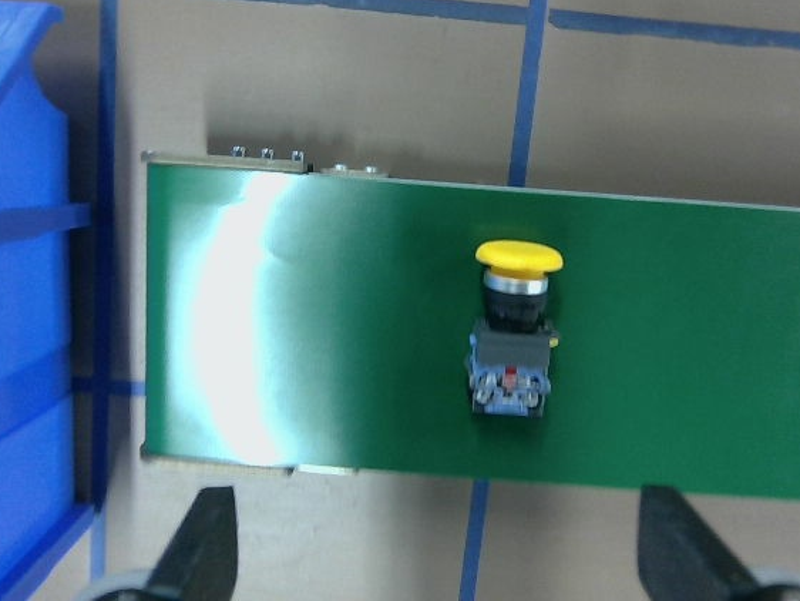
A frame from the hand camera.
- Measure the width of the yellow-capped button near 525,259 from the image. Round it.
- 2 centimeters.
- Compute the real length of the yellow-capped button near 525,259. Round it.
- 4 centimeters.
